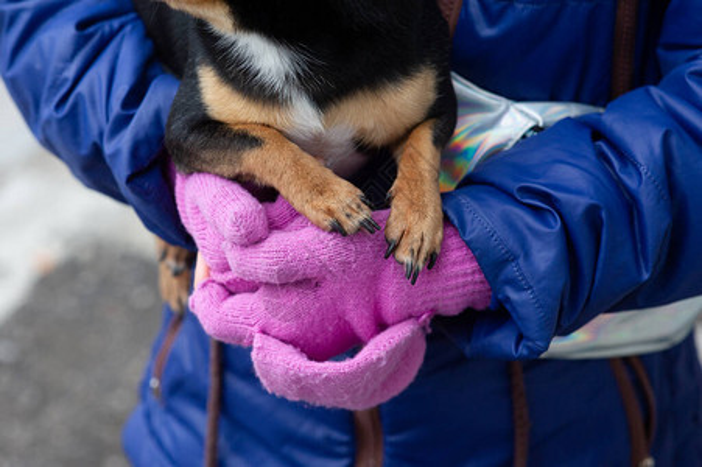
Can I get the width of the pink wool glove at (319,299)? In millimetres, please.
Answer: 116 mm.
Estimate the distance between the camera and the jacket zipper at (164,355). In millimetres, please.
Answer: 835 mm.
